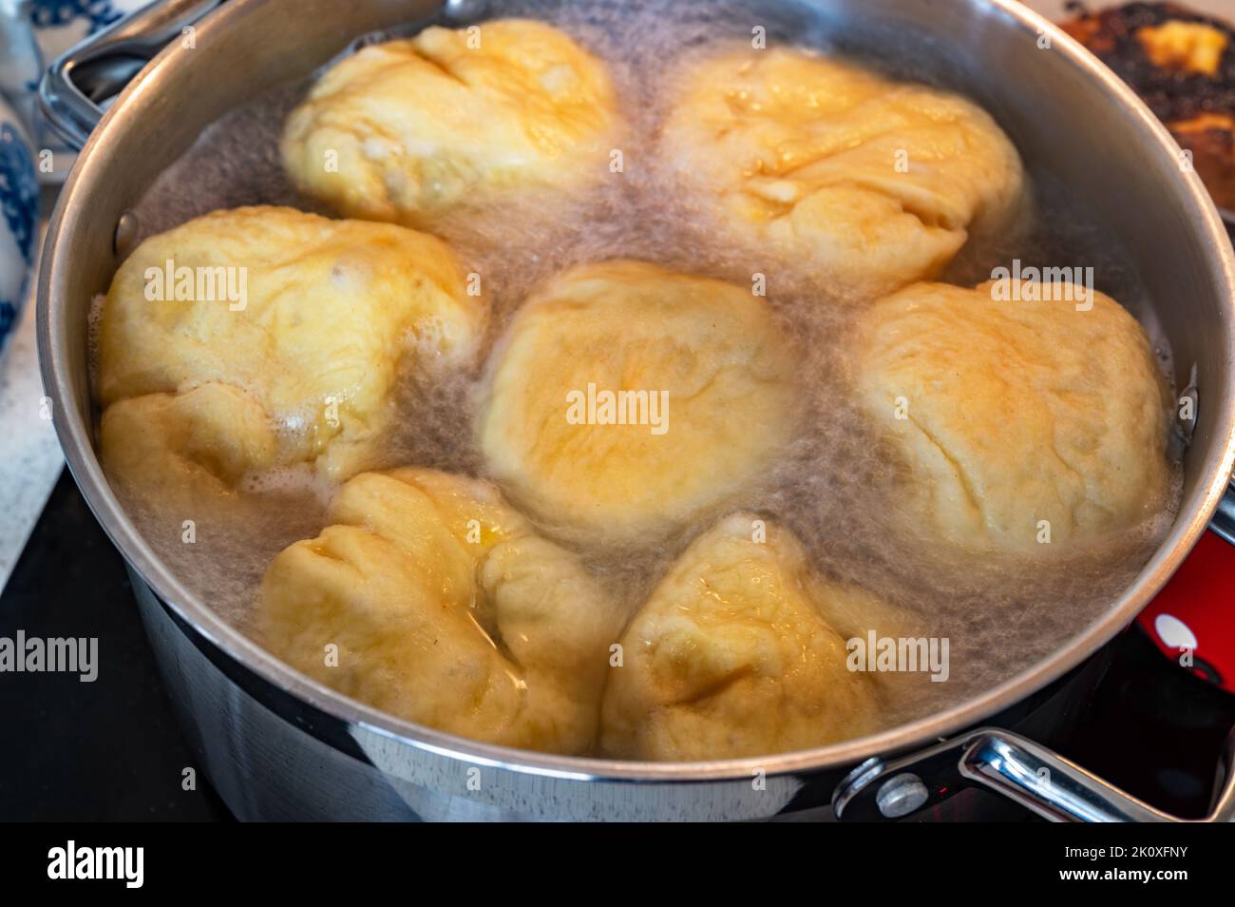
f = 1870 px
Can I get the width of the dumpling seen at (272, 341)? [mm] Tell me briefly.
Close to 85 mm.
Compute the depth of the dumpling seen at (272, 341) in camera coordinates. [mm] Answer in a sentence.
The depth is 425 mm.
